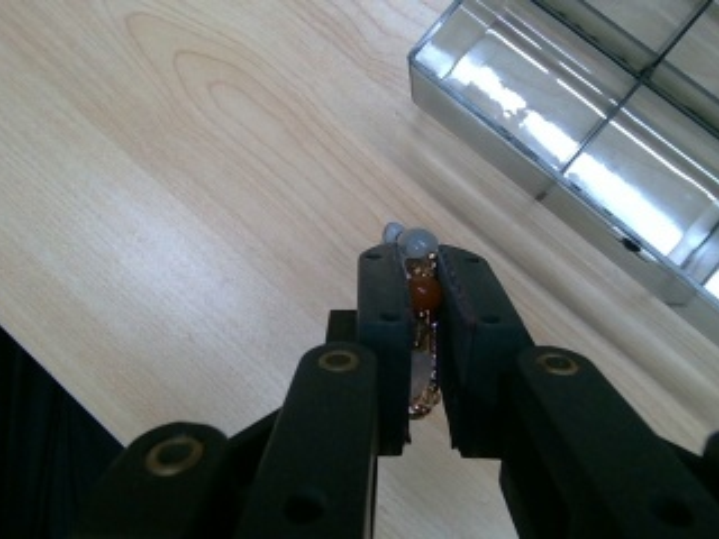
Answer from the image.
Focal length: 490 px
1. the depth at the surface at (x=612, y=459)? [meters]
0.052m or so.
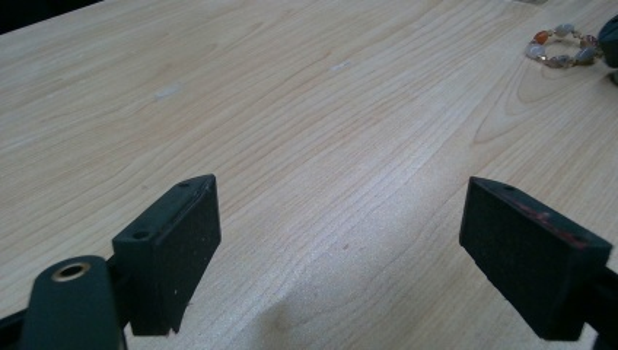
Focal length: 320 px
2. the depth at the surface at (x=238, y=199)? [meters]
0.154m or so.
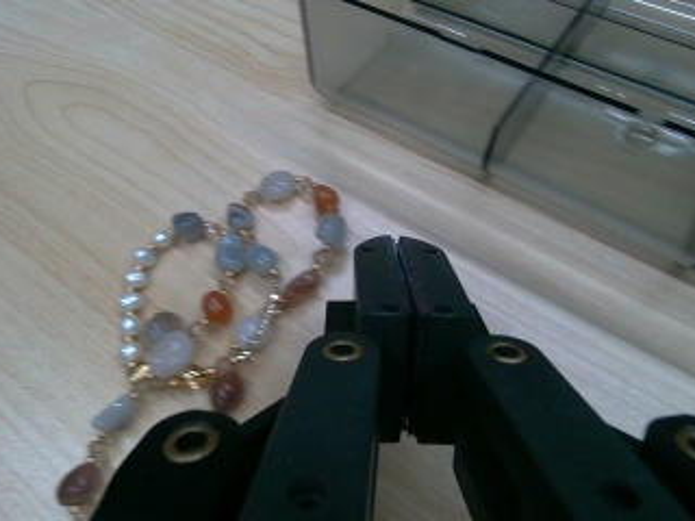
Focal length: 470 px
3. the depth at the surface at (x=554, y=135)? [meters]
0.151m or so.
